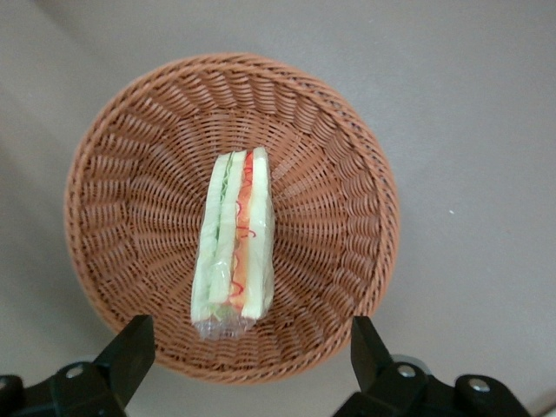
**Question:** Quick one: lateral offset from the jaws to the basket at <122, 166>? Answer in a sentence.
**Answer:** For the fingers to line up with the basket at <122, 166>, the hand should shift 13.5cm left.

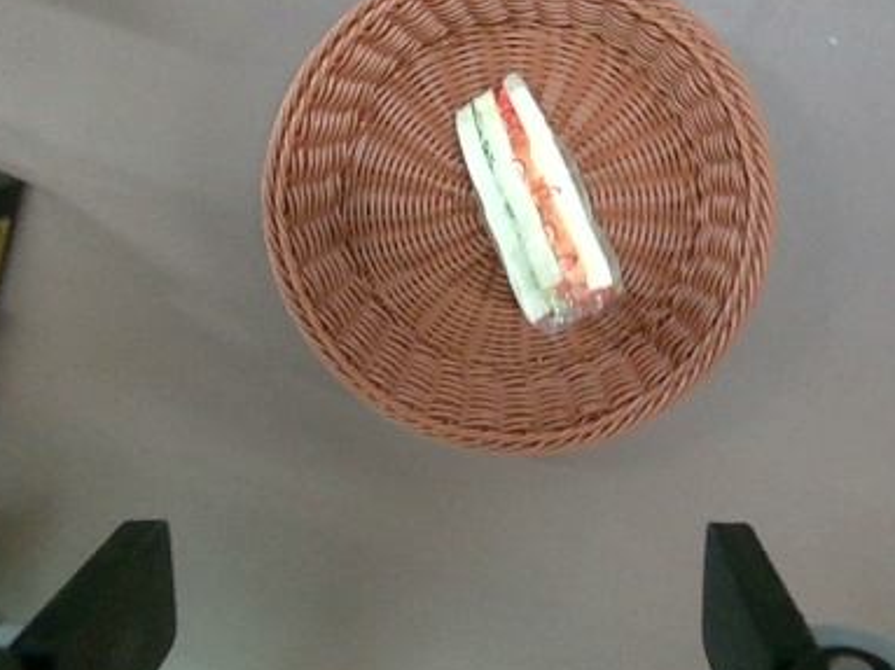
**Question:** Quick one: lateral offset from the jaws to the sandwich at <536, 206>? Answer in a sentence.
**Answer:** For the fingers to line up with the sandwich at <536, 206>, the hand should shift 2.6cm right.

